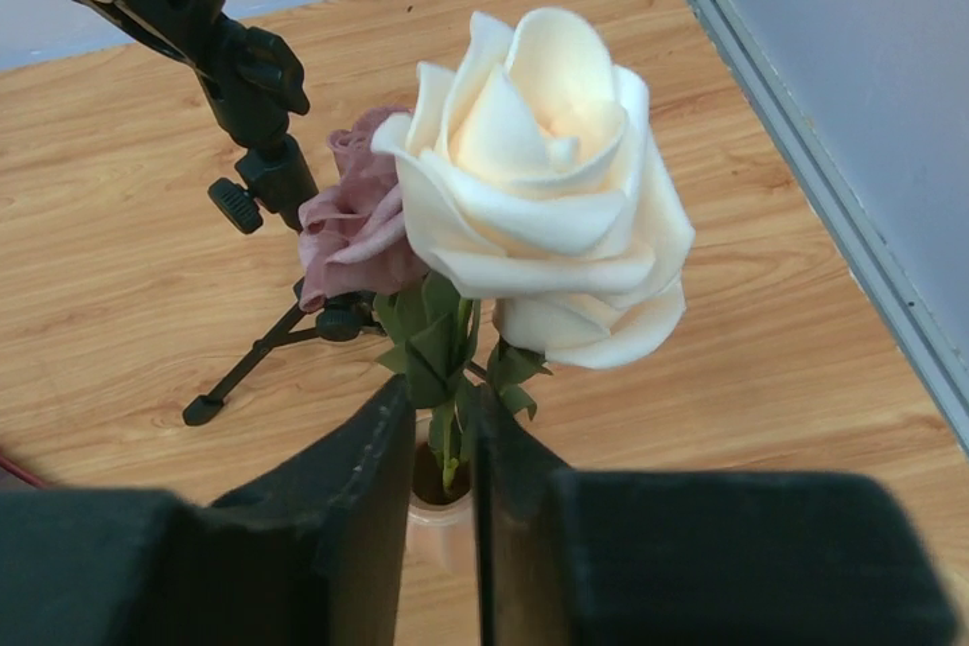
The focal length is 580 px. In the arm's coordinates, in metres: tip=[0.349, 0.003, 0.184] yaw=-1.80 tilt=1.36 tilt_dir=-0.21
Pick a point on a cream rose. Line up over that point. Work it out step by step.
Cream rose: pixel (547, 221)
Where the gripper would land: (440, 389)
Offset right in the picture ~ 0.025 m
Offset up in the picture ~ 0.003 m
Picture right, in the arm's axes = (cos(yaw), sin(yaw)) = (cos(-1.80), sin(-1.80)) = (-0.227, -0.974)
Picture up, in the arm's axes = (-sin(yaw), cos(yaw)) = (0.974, -0.227)
Move = offset right * picture right + offset up * picture up = 0.025 * (-0.227, -0.974) + 0.003 * (0.974, -0.227) = (-0.003, -0.025) m
New position = tip + move = (0.349, 0.003) + (-0.003, -0.025) = (0.346, -0.022) m
Distance to move = sqrt((-0.003)**2 + (-0.025)**2) = 0.025 m
Lined up already (within 0.02 m)? 0.025 >= 0.02, so no
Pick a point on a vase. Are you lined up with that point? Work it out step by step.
Vase: pixel (439, 524)
Where the gripper would land: (440, 389)
Offset right in the picture ~ -0.005 m
Offset up in the picture ~ -0.027 m
Picture right, in the arm's axes = (cos(yaw), sin(yaw)) = (cos(-1.80), sin(-1.80)) = (-0.227, -0.974)
Picture up, in the arm's axes = (-sin(yaw), cos(yaw)) = (0.974, -0.227)
Move = offset right * picture right + offset up * picture up = -0.005 * (-0.227, -0.974) + (-0.027) * (0.974, -0.227) = (-0.025, 0.011) m
New position = tip + move = (0.349, 0.003) + (-0.025, 0.011) = (0.324, 0.014) m
Distance to move = sqrt((-0.025)**2 + 0.011**2) = 0.027 m
Lined up (within 0.02 m)? 0.027 >= 0.02, so no
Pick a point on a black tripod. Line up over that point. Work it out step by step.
Black tripod: pixel (241, 59)
Where the gripper would land: (440, 389)
Offset right in the picture ~ -0.054 m
Offset up in the picture ~ 0.086 m
Picture right, in the arm's axes = (cos(yaw), sin(yaw)) = (cos(-1.80), sin(-1.80)) = (-0.227, -0.974)
Picture up, in the arm's axes = (-sin(yaw), cos(yaw)) = (0.974, -0.227)
Move = offset right * picture right + offset up * picture up = -0.054 * (-0.227, -0.974) + 0.086 * (0.974, -0.227) = (0.096, 0.033) m
New position = tip + move = (0.349, 0.003) + (0.096, 0.033) = (0.445, 0.036) m
Distance to move = sqrt(0.096**2 + 0.033**2) = 0.102 m
Lined up already (within 0.02 m)? 0.102 >= 0.02, so no
